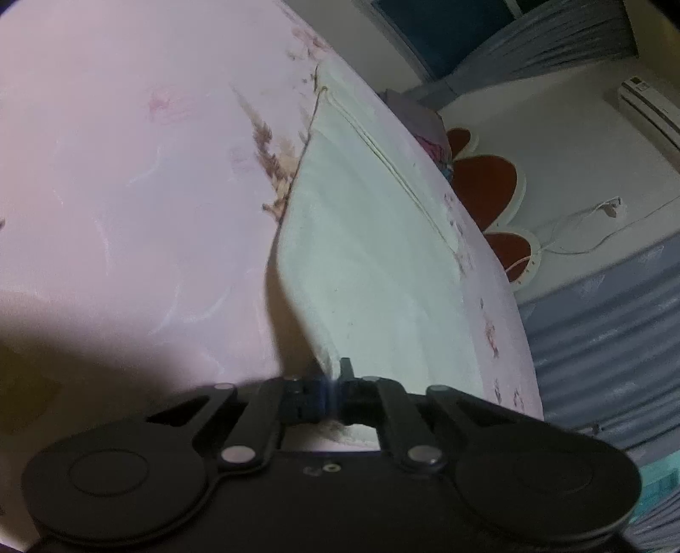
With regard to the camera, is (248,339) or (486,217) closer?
(248,339)

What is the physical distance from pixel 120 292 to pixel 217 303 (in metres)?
0.04

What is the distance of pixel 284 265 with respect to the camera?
0.562ft

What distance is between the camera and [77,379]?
0.244 feet

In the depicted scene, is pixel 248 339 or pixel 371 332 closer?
pixel 248 339

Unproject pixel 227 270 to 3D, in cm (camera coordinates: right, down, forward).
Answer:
(-4.9, -0.9, 13.9)

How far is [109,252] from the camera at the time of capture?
9.5 cm

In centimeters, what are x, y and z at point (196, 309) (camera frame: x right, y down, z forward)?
(-5.6, 0.8, 12.1)

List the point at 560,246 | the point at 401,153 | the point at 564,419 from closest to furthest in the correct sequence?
the point at 401,153
the point at 564,419
the point at 560,246

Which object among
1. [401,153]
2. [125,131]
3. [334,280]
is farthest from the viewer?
[401,153]

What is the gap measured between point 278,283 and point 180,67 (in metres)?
0.16

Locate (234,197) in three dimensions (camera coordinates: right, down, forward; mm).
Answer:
(-53, -49, 159)

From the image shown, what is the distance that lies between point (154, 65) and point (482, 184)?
1.90 meters

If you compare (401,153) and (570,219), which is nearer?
(401,153)

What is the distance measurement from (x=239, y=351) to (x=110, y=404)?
0.203ft

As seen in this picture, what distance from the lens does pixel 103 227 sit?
0.311ft

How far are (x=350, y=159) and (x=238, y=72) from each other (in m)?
0.15

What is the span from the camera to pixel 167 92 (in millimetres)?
140

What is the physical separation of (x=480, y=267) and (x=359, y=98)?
53.3 centimetres

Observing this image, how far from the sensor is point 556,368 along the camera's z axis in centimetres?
102.1

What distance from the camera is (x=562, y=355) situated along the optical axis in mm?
1019

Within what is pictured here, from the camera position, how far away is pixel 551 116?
1.54m

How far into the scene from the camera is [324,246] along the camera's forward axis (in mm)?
211
